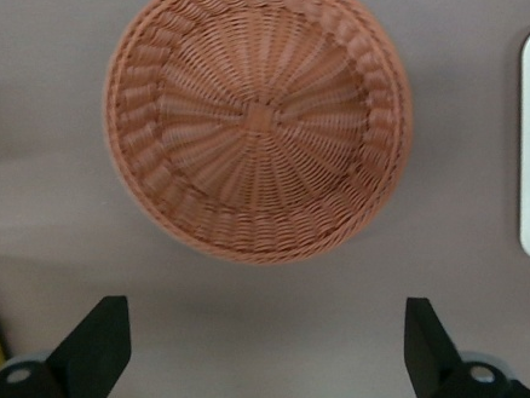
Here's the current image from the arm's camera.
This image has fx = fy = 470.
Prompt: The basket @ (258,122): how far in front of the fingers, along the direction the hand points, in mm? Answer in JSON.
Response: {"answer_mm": 335}

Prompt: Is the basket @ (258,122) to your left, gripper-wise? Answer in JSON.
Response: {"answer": true}

